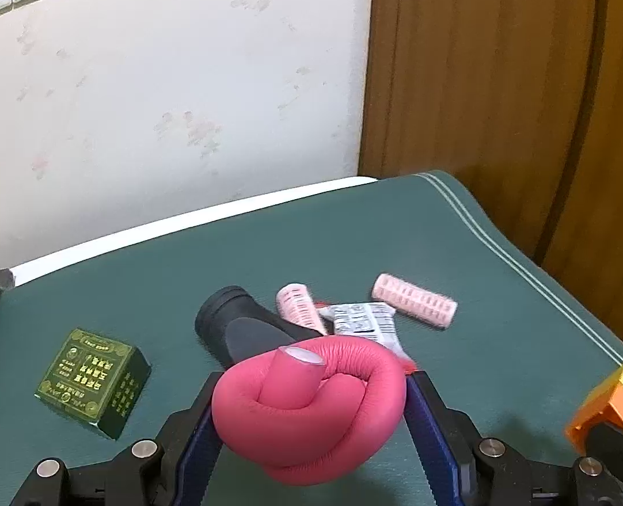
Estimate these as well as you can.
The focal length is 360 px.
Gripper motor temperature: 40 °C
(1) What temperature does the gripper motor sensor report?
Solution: The gripper motor sensor reports 40 °C.
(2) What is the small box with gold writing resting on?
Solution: It is resting on a dark green surface.
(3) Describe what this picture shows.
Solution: A robot gripper's two dark jaws are on either side of a pink knotted object, above a green surface with a small green box, two pink ridged cylinders, a black tube-like object and a small packet.
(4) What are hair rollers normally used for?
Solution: They are used to curl hair or give it volume.
(5) Looking at this photo, what's the depth of the green box at pixel 95,382 in cm? Just the number.
Solution: 19
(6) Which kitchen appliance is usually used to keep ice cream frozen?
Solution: A freezer
